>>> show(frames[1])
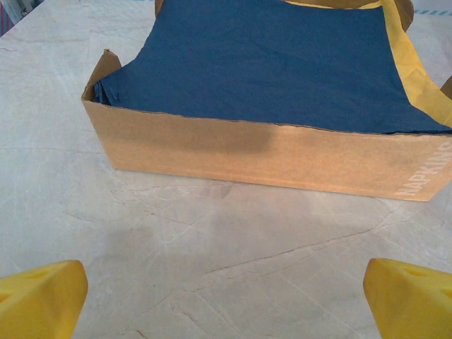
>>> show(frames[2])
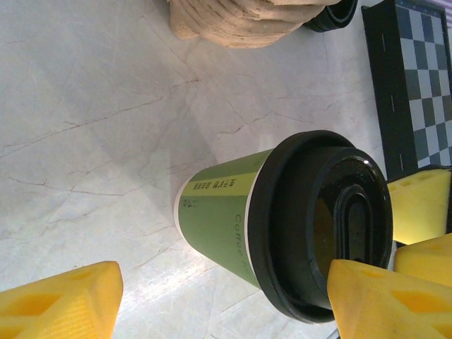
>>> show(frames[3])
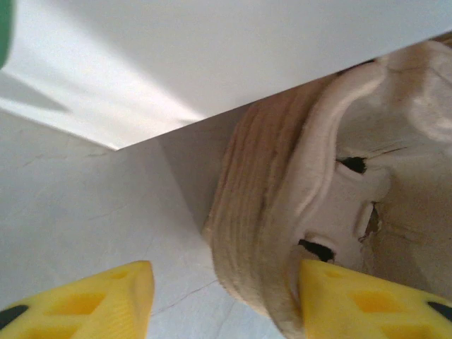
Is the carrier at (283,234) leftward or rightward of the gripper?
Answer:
right
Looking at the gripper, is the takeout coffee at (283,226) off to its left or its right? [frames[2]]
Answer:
right
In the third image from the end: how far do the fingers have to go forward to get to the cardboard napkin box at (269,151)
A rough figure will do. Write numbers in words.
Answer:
three inches
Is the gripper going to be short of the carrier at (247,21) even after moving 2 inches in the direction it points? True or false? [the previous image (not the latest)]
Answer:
true
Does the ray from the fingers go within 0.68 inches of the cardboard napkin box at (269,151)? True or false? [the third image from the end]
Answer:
false
